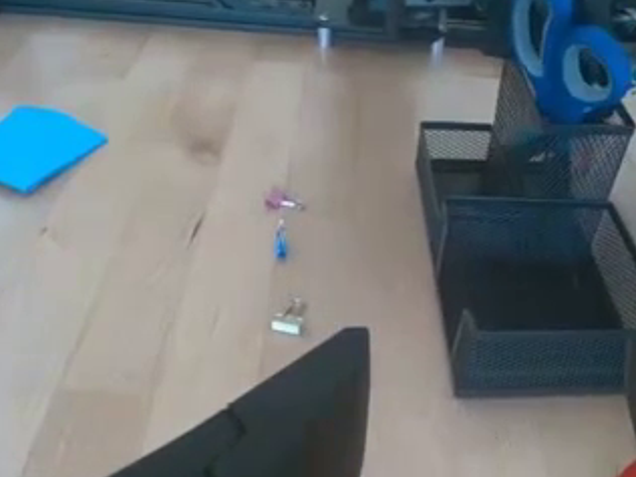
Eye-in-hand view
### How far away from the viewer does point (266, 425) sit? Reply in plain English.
The camera sees point (266, 425) at a depth of 2.9 inches.

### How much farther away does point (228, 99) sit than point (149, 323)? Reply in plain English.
The depth of point (228, 99) exceeds that of point (149, 323) by 7.3 inches.

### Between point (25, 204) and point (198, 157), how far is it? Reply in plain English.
The Euclidean distance from point (198, 157) to point (25, 204) measures 4.5 inches.

